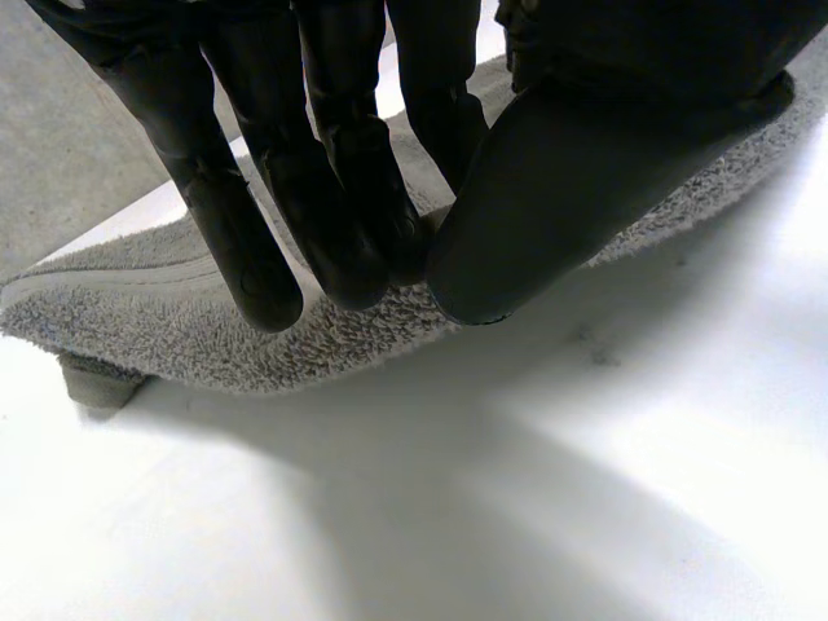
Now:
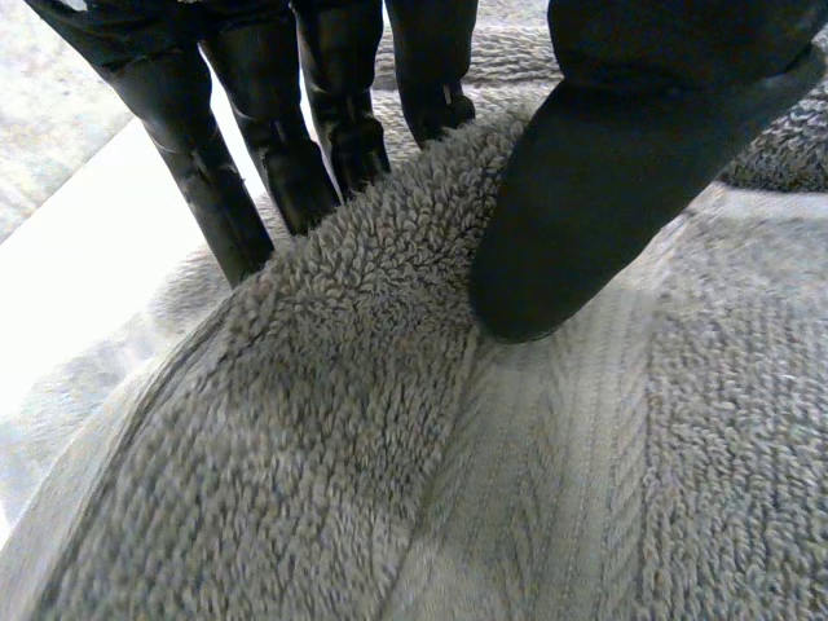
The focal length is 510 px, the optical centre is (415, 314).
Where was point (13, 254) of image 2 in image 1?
[146, 205]
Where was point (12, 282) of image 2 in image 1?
[139, 223]
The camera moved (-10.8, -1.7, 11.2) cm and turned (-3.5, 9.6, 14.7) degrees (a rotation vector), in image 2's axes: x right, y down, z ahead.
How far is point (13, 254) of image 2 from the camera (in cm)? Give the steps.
In image 1: (146, 205)
Lens distortion: small
Corrected for the turn = (146, 205) rotated by (3.5, -9.6, -14.7) degrees = (-5, 251)
Disparity in x = -5 - 13 = -18 px
Pixels from centre = -5 - 415 = -420 px
Depth = (focal length * move right - pixels from centre * move ahead) / disparity = (510 * (-10.8) - (-420) * 11.2) / (-18) = (-5508 - (-4704)) / (-18) = -804 / (-18) = 44.7 cm
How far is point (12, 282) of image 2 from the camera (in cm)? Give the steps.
In image 1: (139, 223)
Lens distortion: small
Corrected for the turn = (139, 223) rotated by (3.5, -9.6, -14.7) degrees = (-7, 273)
Disparity in x = -7 - 12 = -19 px
Pixels from centre = -7 - 415 = -422 px
Depth = (focal length * move right - pixels from centre * move ahead) / disparity = (510 * (-10.8) - (-422) * 11.2) / (-19) = (-5508 - (-4726.4)) / (-19) = -781.6 / (-19) = 41.1 cm
